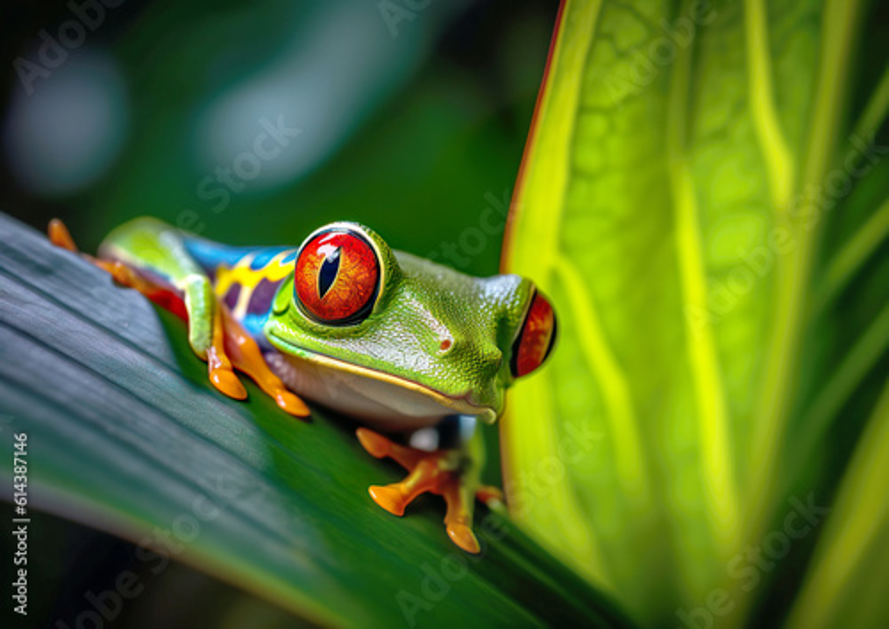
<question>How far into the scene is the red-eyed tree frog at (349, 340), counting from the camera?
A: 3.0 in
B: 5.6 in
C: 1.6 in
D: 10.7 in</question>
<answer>A</answer>
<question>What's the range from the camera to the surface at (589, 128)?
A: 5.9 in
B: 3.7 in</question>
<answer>B</answer>
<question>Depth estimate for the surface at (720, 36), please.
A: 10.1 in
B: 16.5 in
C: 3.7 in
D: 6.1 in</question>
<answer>C</answer>
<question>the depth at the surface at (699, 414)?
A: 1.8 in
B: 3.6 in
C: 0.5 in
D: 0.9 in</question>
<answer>B</answer>
